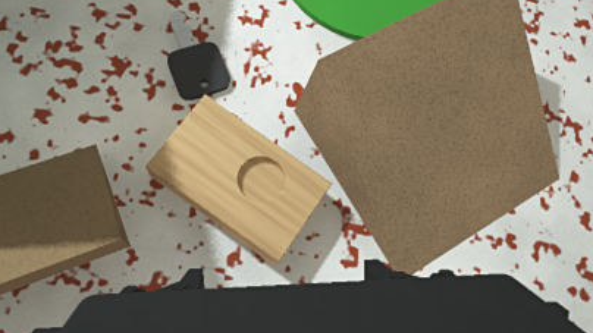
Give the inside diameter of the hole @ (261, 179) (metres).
0.021
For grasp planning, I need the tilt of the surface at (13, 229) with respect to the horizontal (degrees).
25
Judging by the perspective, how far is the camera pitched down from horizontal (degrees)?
70
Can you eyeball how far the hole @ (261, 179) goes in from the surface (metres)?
0.003
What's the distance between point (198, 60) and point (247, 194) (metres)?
0.071
